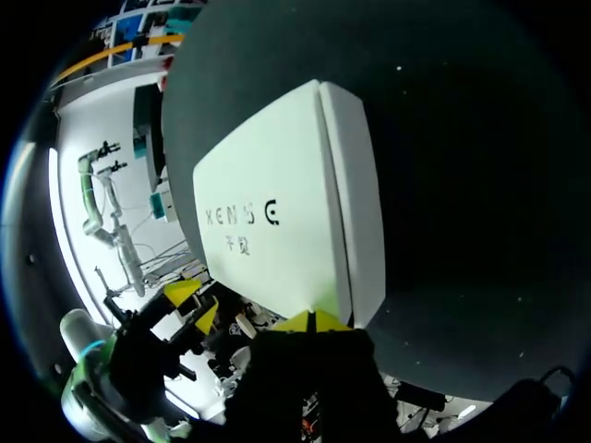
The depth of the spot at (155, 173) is 90.0 cm.
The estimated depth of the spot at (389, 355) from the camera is 15.9 cm.
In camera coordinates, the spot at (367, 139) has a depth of 9.9 cm.
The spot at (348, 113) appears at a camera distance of 8.3 cm.
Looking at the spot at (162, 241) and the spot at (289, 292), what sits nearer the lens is the spot at (289, 292).
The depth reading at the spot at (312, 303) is 11.5 cm.
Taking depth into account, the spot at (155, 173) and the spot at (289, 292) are 131.5 cm apart.
